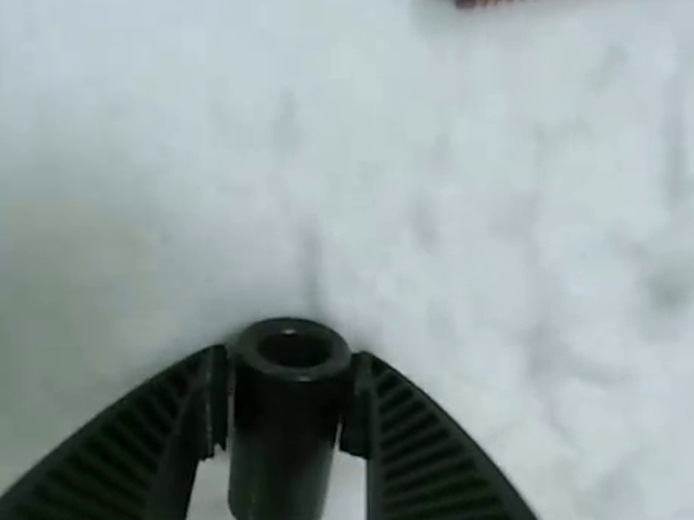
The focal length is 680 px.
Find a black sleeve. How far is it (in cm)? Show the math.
Position in the image: (285, 455)
Opposite edges: (234, 427), (339, 428)
Apparent size = sqrt((339 - 234)^2 + (428 - 427)^2) = 105 px
Real size: about 1.9 cm
Distance from the camera = focal length * real size / apparent size = 680 * 1.9 / 105 = 12.3 cm
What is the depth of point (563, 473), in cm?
14.0
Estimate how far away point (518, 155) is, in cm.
10.9
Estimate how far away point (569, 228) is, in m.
0.12
